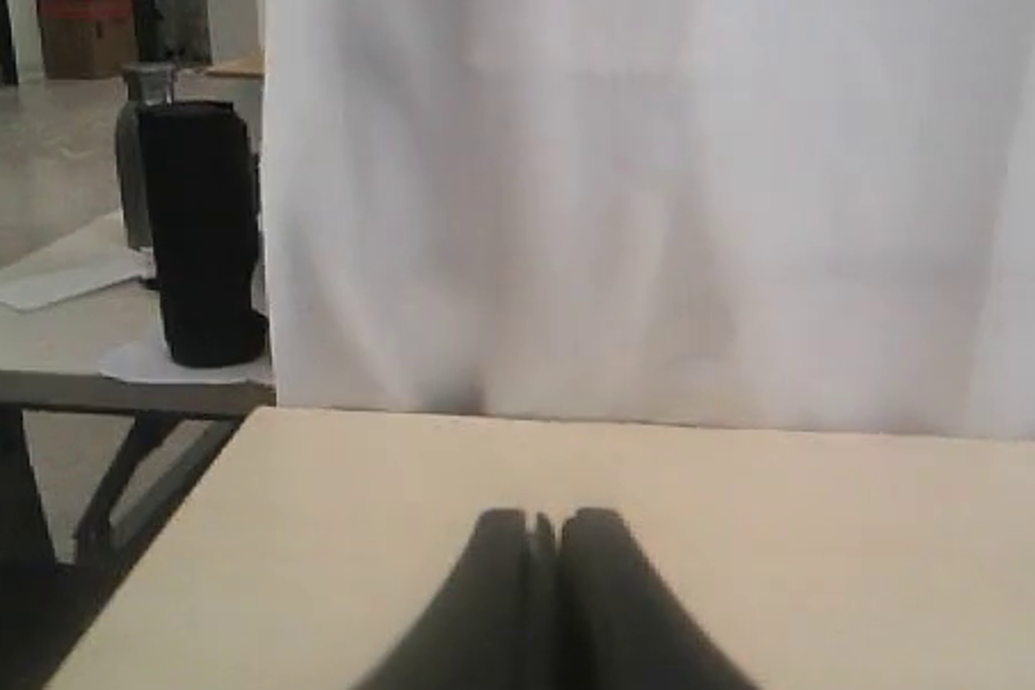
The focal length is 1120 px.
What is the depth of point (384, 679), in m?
0.080
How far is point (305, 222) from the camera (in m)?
0.641
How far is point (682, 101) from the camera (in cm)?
60.3
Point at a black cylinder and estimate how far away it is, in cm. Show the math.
Position in the image: (195, 142)
Edge pixels: (190, 101), (221, 366)
Size in pixels = sqrt((221 - 190)^2 + (366 - 101)^2) = 267 px
Actual size: about 18.2 cm
Distance = focal length * actual size / size in pixels = 1120 * 18.2 / 267 = 76.3 cm
